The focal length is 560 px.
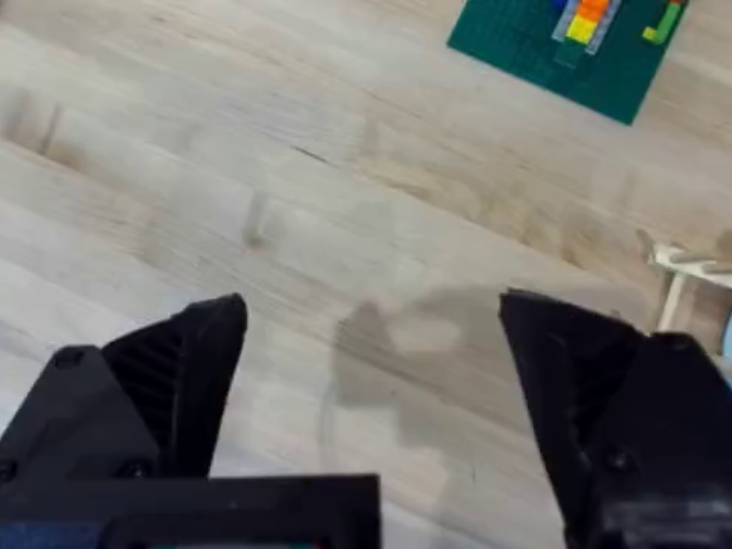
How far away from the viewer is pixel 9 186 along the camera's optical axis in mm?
468

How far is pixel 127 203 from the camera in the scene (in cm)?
46.0

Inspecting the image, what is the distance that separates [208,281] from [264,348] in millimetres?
71

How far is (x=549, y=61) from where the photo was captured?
441 millimetres

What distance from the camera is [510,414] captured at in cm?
43.0

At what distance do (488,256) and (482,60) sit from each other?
0.159 metres

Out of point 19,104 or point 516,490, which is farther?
point 19,104

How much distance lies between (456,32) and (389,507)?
379 millimetres

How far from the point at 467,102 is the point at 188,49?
0.236 metres

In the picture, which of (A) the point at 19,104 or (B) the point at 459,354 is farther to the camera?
(A) the point at 19,104

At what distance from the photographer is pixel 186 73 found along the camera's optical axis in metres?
0.463

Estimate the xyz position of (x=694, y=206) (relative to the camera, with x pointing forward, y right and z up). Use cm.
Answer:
(43.0, 25.5, 5.3)

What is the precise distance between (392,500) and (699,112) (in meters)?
0.386

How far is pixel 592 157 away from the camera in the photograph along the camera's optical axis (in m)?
0.437

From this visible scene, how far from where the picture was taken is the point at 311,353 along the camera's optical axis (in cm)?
44.3

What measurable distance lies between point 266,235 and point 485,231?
17.5cm

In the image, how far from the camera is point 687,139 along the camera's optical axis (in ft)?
1.420

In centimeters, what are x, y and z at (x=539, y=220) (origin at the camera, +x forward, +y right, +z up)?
(43.7, 13.6, 4.3)

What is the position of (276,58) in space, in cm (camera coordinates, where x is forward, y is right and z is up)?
(45.9, -7.4, 17.9)

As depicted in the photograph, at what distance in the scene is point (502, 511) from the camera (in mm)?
426
